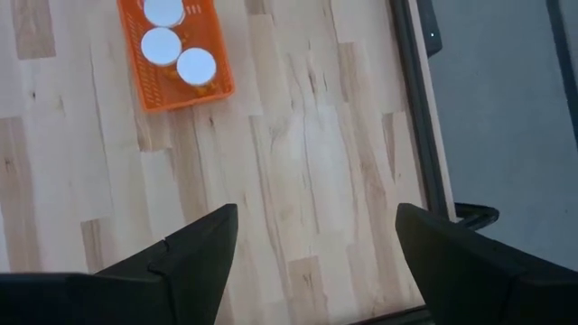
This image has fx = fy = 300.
Which border of the image, left or right, is nearer to the orange basket seen at x=163, y=94?

left

If we cropped this photo down to only its right half, would the part of the orange basket seen at x=163, y=94 still be in it?

no

If the white cap seen at x=195, y=63 were pushed directly toward the centre of the photo, which way would it move in the image, left or right?

right

